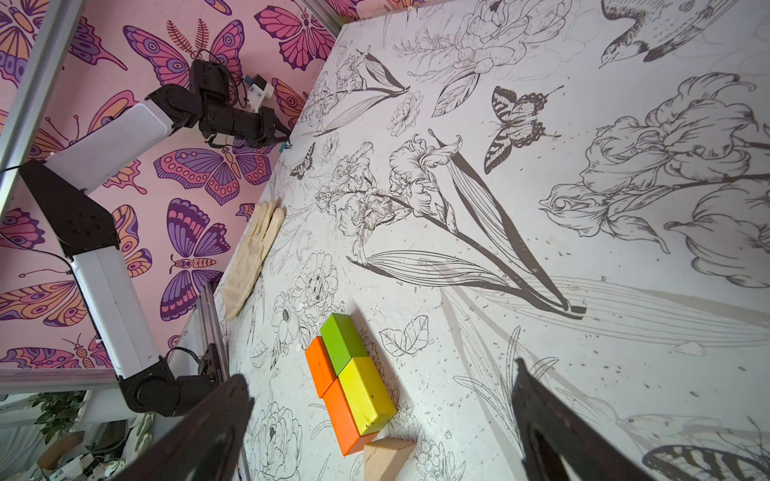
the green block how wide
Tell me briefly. Probably around 4 centimeters.
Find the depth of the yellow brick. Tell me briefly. Approximately 26 centimeters.
